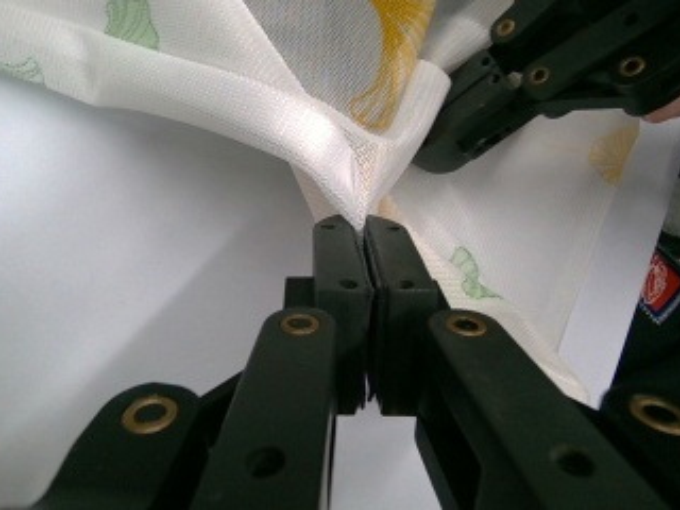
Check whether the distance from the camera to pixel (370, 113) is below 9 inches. Yes.
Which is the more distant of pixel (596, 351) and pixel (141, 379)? Pixel (596, 351).
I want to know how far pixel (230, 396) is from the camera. About 2.8 inches.
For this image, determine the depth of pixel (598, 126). About 9.3 inches.
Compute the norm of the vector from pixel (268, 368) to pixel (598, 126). About 9.3 inches.
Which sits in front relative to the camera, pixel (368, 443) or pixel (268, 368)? Pixel (268, 368).
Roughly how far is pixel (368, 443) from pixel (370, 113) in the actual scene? About 4.2 inches.
